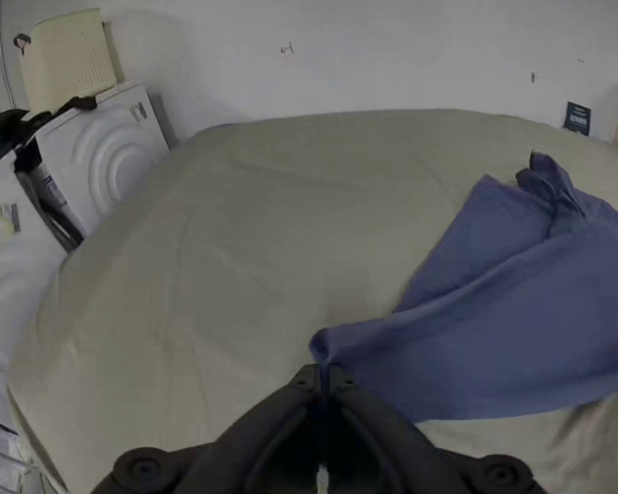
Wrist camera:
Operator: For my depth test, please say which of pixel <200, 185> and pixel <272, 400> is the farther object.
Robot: pixel <200, 185>
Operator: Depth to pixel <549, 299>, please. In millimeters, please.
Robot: 181
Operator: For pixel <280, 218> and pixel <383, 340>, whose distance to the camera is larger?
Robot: pixel <280, 218>
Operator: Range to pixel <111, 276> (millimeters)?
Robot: 362
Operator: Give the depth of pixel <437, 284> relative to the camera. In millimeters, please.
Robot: 234
